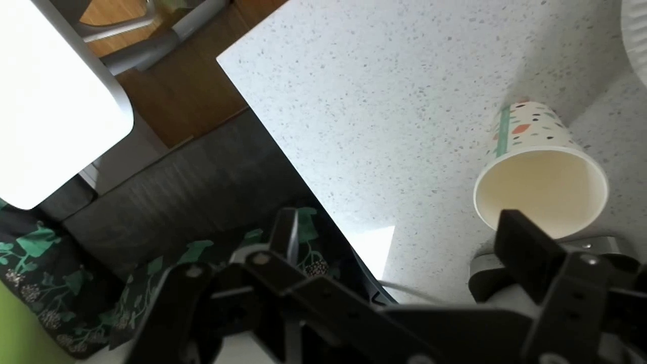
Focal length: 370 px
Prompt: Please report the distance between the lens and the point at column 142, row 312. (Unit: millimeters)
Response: 1278 mm.

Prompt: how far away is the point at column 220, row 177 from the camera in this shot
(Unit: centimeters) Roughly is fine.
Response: 119 cm.

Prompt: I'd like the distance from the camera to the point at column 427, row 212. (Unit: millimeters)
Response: 449 mm.

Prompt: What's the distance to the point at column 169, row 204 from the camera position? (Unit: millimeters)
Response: 1321 mm.

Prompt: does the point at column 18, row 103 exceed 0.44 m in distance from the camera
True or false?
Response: True.

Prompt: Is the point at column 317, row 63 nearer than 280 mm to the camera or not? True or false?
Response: False.

